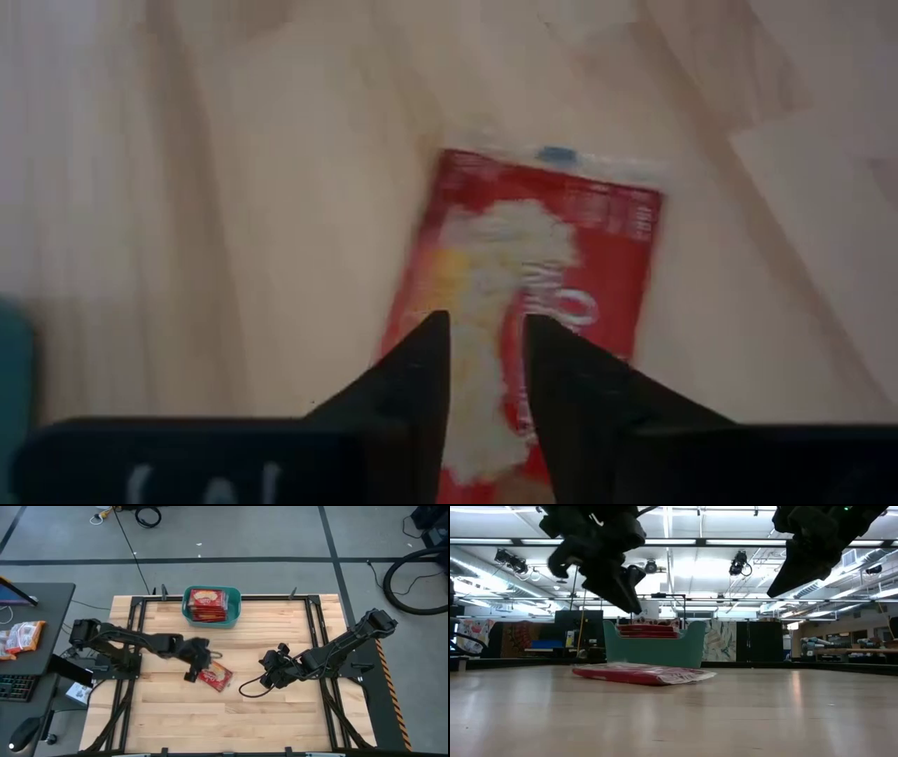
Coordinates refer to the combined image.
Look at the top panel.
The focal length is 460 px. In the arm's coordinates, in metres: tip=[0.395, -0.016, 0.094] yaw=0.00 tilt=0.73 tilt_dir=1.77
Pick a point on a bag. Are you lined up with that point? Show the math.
Bag: at (562, 266)
Going straight down, the gripper lands at: (516, 377)
Gap right in the picture ≈ 0.023 m
Gap up in the picture ≈ 0.048 m
Picture right, in the arm's axes = (cos(yaw), sin(yaw)) = (cos(0.00), sin(0.00)) = (1.000, 0.000)
Picture up, in the arm's axes = (-sin(yaw), cos(yaw)) = (0.000, 1.000)
Move = gap right × picture right + gap up × picture up = 0.023 × (1.000, 0.000) + 0.048 × (0.000, 1.000) = (0.023, 0.048) m
Target = tip + move = (0.395, -0.016) + (0.023, 0.048) = (0.418, 0.032) m
Distance to move = √(0.023² + 0.048²) = 0.053 m
Lined up (within 0.02 m)? 0.053 ≥ 0.02, so no
